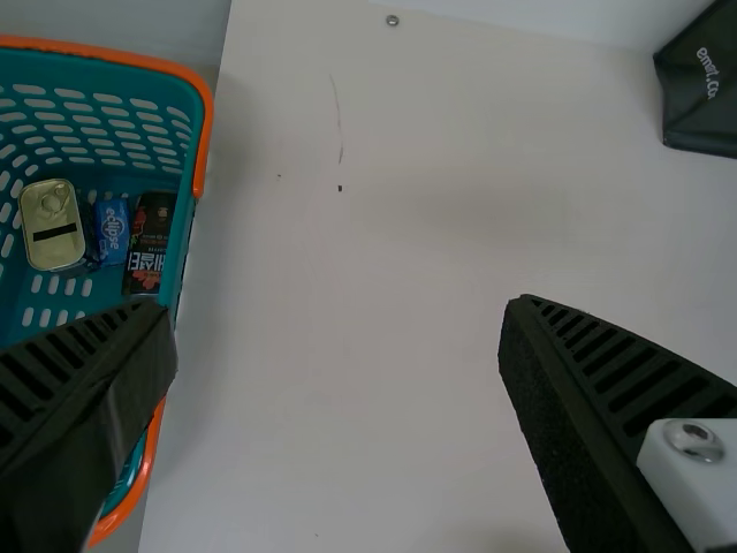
Input: Checking: how far is the point at (478, 454) from my camera right now? No need to be exact. Reply in plain English.
Output: It's about 385 millimetres away.
Input: What distance is there between the basket at (199, 127) and the point at (374, 248)? No need to be exact. Reply in plain English.
Output: 180 millimetres
Input: distance from camera to the basket at (199, 127)? No need to be exact. Reply in plain English.
Output: Its depth is about 356 millimetres.
Input: I want to know how far the can at (52, 225) is from the camera. No need to be exact. Reply in plain English.
Output: About 471 millimetres.
Input: i need the depth for the point at (374, 248)
No need to be exact. Reply in plain English.
Output: Maybe 420 millimetres.
Input: Camera-to-point at (190, 256) range? No need to be exact. Reply in plain English.
Output: 394 millimetres, roughly.
Input: How far do you reckon the can at (52, 225) is from the point at (105, 422)? No need to be exact. Reply in plain English.
Output: About 491 millimetres, straight-line.
Input: Out of the point at (133, 427) and the point at (58, 259), which one is the farther away? Reply in plain English.
Output: The point at (58, 259) lies farther out.
